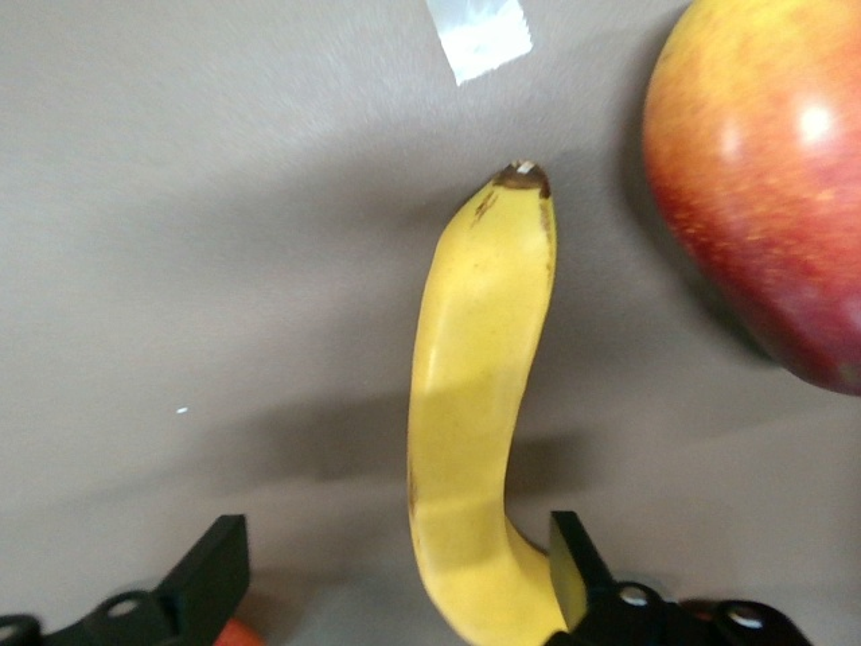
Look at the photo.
closer_to_gripper the banana vs the apple near column 751, row 115:
the banana
